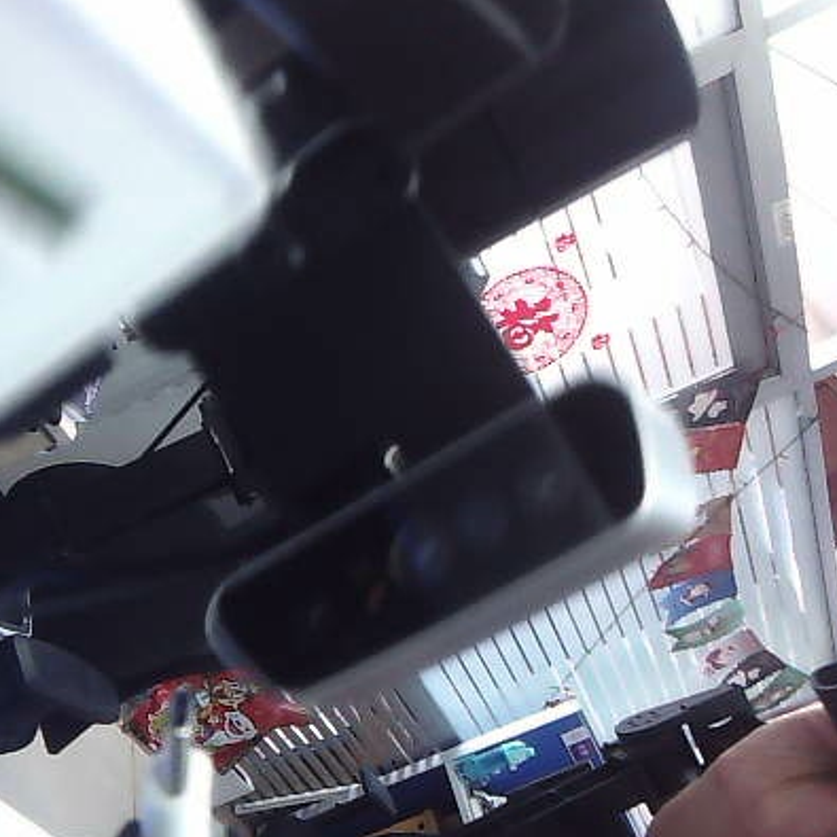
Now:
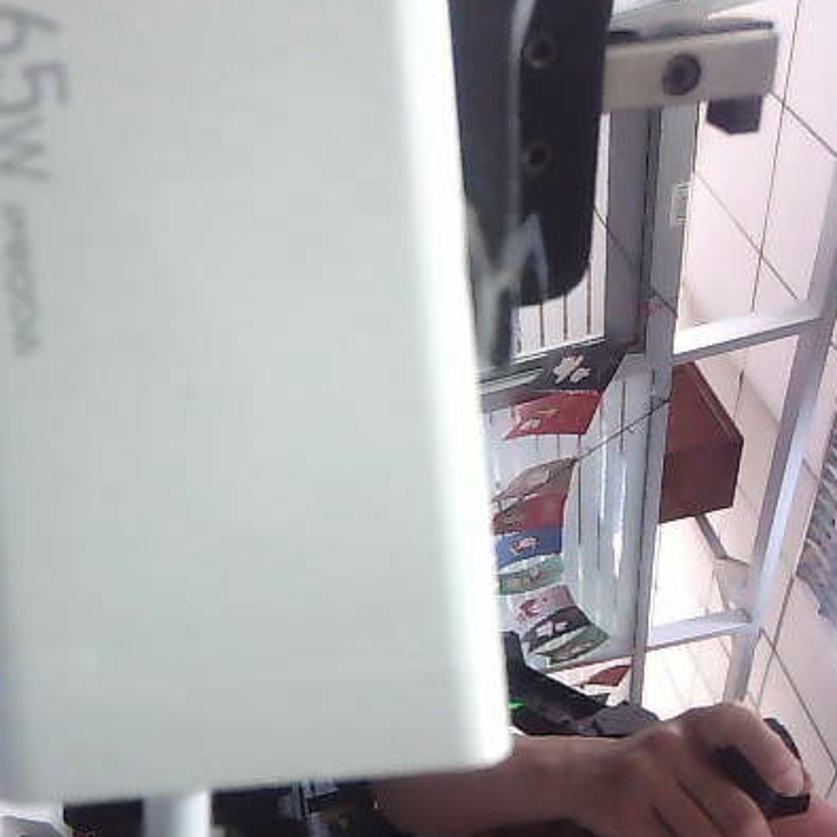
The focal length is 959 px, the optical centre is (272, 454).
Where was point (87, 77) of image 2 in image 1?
moved
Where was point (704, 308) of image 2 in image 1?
[833, 318]
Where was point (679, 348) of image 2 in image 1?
[816, 363]
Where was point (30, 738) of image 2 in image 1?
moved
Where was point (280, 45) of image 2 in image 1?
moved
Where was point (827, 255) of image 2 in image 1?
out of view
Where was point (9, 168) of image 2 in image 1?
moved
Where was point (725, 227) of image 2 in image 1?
[836, 234]
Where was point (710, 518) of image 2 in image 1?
out of view
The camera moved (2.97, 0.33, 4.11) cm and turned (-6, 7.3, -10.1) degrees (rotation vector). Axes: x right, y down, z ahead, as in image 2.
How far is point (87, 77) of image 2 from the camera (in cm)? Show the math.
Match in image 1: it moved, so can't triangulate
Depth ≈ 7.5 cm
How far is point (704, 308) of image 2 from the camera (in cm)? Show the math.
Match in image 1: (833, 318)
Lens distortion: small
With the camera's turn undone = (833, 318) rotated by (6, -7.3, 10.1) degrees = (709, 312)
Parallax in x = 709 − 704 = 5 px, too small to triangulate
Depth ≈ 311.8 cm
